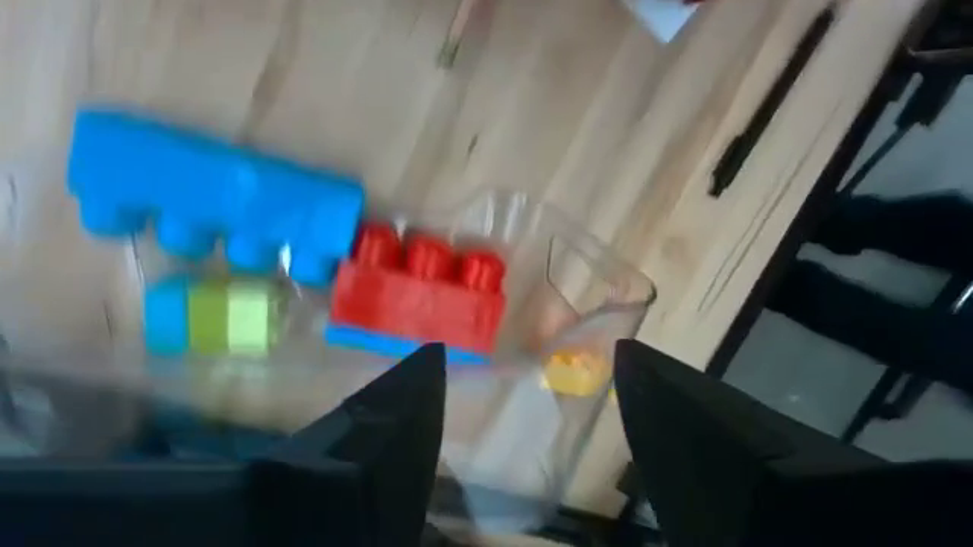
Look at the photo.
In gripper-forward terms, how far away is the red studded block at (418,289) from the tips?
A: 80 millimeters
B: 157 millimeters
B
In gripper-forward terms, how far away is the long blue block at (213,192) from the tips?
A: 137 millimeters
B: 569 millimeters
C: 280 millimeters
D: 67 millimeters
A
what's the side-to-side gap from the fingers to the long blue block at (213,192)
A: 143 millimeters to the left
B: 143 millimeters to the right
A
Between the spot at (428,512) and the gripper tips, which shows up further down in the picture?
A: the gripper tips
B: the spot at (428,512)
B
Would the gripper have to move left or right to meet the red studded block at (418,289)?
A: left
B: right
A
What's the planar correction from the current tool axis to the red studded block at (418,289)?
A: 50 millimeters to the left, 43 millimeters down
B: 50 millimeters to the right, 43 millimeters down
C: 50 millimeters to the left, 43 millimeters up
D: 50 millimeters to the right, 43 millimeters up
A
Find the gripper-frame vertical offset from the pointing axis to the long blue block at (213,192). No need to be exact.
14 millimeters up.
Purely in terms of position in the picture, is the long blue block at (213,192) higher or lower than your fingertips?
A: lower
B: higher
B
